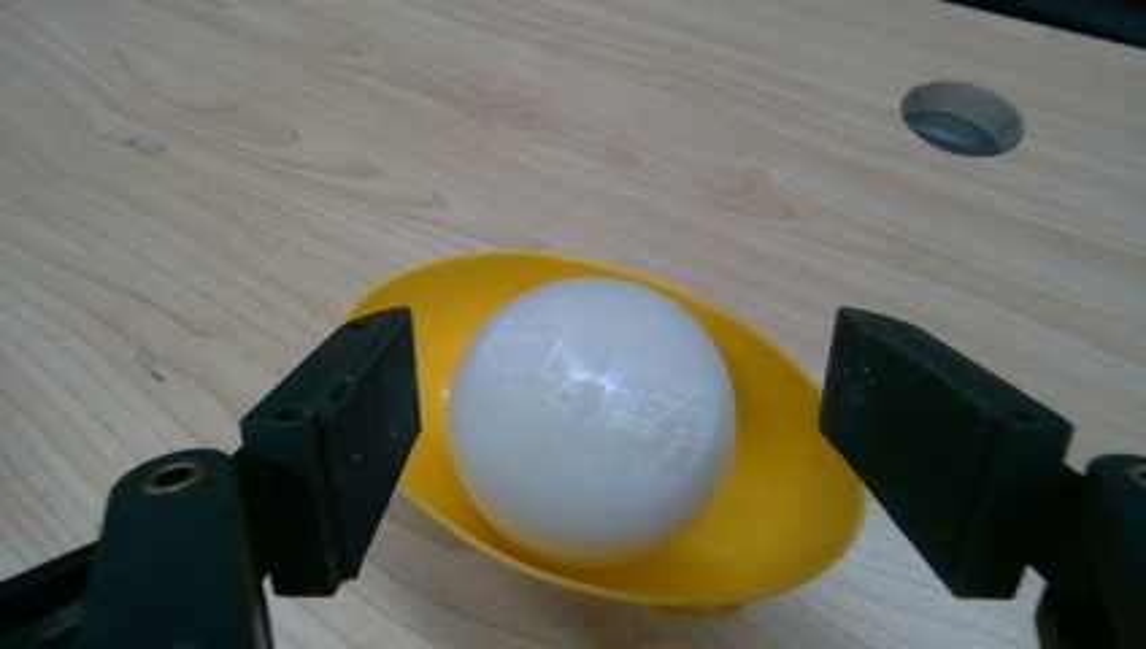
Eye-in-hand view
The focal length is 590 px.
Input: width of the glossy white ball? Answer in cm.
Output: 6.4
Input: What's the length of the vector from the glossy white ball at pixel (595, 401) to the shallow yellow plastic bowl at pixel (768, 534)? Answer in cm.
Output: 5.2
Input: Range to the glossy white ball? Answer in cm.
Output: 12.4
